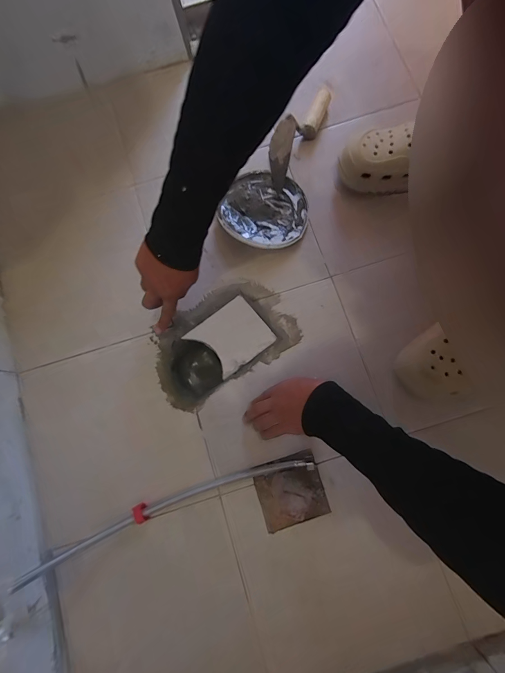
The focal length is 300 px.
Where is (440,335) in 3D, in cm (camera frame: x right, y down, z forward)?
(29.6, 0.0, 47.1)

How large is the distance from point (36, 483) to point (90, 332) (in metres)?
0.271

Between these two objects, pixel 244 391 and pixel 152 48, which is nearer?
pixel 244 391

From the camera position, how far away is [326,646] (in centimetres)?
47.6

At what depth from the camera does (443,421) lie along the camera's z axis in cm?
49.5

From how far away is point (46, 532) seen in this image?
0.480 meters

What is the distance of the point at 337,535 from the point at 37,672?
438mm

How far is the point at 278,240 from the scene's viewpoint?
1.822 feet

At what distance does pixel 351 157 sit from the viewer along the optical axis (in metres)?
0.530

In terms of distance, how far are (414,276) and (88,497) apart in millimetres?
680

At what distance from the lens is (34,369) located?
53.5 centimetres

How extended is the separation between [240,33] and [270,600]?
680 millimetres

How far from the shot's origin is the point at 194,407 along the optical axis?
20.19 inches

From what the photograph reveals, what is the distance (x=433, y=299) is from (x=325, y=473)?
357 mm

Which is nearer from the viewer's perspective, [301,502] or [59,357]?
[301,502]

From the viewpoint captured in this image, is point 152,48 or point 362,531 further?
point 152,48

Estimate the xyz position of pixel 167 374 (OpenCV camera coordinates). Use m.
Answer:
(-0.149, 0.069, 0.532)

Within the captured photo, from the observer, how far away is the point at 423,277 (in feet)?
1.784

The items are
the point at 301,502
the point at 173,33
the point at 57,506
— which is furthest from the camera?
the point at 173,33

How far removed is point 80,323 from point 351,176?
549 mm

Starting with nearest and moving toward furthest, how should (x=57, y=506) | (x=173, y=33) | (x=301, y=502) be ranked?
1. (x=301, y=502)
2. (x=57, y=506)
3. (x=173, y=33)

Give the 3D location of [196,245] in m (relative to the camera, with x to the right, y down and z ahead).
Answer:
(-0.075, -0.120, 0.409)

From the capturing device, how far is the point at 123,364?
1.782 ft
